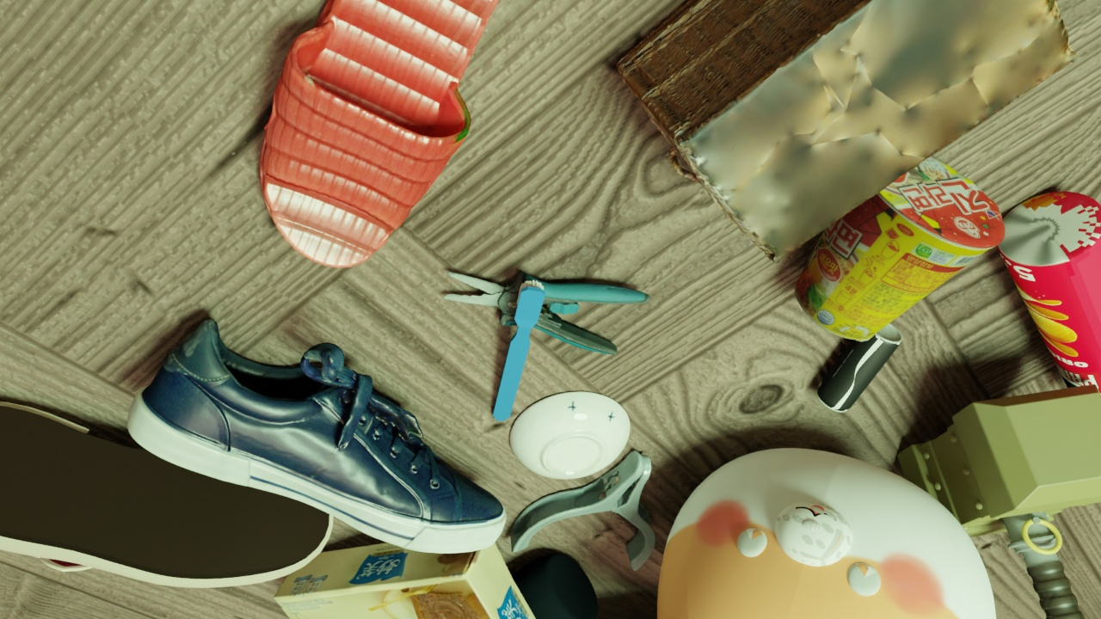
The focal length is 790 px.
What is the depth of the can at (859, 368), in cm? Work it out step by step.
Opposite edges: (892, 325), (827, 407)
Physical span parallel to the image plane: about 8.6 cm
Span in pixels = sqrt((892 - 827)^2 + (407 - 325)^2) = 105 px
Depth = focal length * physical span / span in pixels = 790 * 8.6 / 105 = 64.7 cm
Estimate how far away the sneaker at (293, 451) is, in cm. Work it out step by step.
Opposite edges: (142, 389), (505, 522)
Physical span parallel to the image plane: about 28.7 cm
Span in pixels = sqrt((505 - 142)^2 + (522 - 389)^2) = 387 px
Depth = focal length * physical span / span in pixels = 790 * 28.7 / 387 = 58.6 cm
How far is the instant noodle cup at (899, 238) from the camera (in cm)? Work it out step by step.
Opposite edges: (806, 313), (979, 188)
Physical span parallel to the image plane: about 14.4 cm
Span in pixels = sqrt((979 - 806)^2 + (313 - 188)^2) = 213 px
Depth = focal length * physical span / span in pixels = 790 * 14.4 / 213 = 53.4 cm
